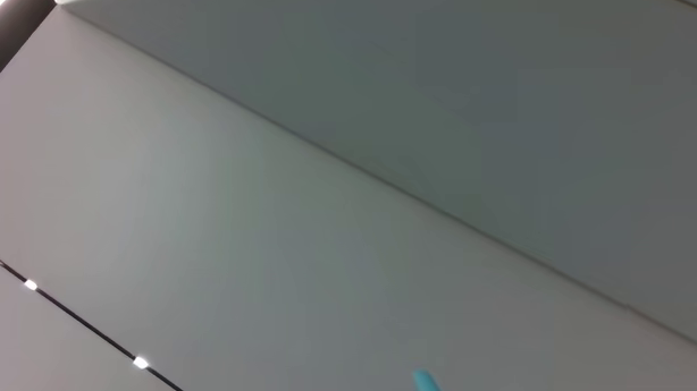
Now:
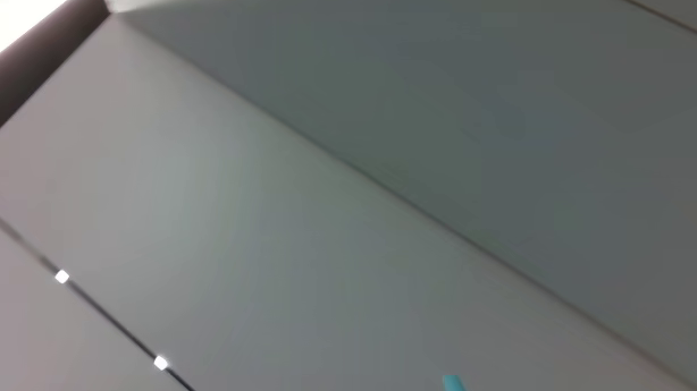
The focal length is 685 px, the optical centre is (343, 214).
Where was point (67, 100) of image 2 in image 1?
[18, 100]
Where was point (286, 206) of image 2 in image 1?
[255, 192]
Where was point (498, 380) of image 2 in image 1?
[482, 347]
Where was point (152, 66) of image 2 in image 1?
[104, 58]
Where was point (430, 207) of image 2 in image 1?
[401, 181]
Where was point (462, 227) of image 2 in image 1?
[434, 198]
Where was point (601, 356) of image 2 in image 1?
[581, 314]
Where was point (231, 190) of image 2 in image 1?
[197, 180]
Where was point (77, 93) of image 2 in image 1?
[28, 92]
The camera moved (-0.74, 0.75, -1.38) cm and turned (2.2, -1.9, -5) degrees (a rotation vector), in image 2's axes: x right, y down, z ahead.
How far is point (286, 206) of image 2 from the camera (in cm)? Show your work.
Match in image 1: (255, 192)
Lens distortion: small
Without the rotation = (255, 192) rotated by (-2.2, 1.9, 5) degrees = (279, 212)
Disparity in x = 279 - 286 = -7 px, too small to triangulate
Depth by eye ≈ 91.0 cm
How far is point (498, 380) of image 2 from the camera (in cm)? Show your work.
Match in image 1: (482, 347)
Lens distortion: small
Without the rotation = (482, 347) rotated by (-2.2, 1.9, 5) degrees = (494, 388)
Disparity in y = 388 - 380 = 8 px, too small to triangulate
Depth by eye ≈ 77.3 cm
